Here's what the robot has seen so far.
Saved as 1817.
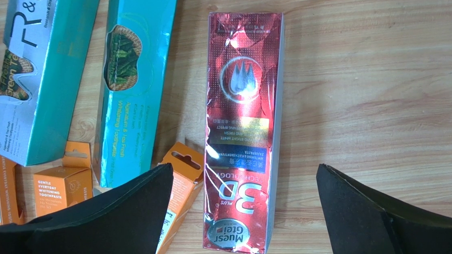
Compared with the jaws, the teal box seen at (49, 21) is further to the left in the image.
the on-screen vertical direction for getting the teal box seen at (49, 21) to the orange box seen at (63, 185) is down
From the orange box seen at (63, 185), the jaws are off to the right as seen in the photo.
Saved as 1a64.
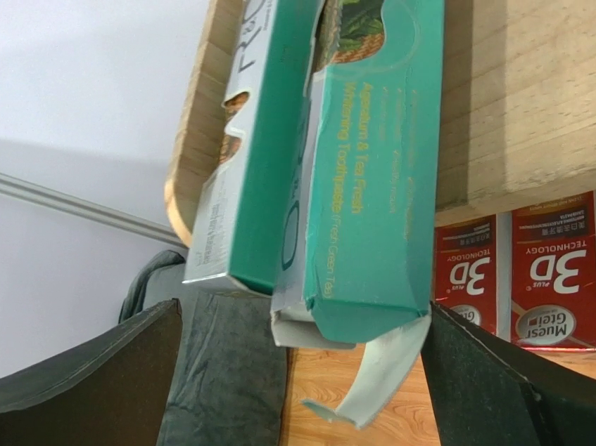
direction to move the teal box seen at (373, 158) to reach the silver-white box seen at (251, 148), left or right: left
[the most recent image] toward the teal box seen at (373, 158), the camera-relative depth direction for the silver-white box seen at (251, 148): closer
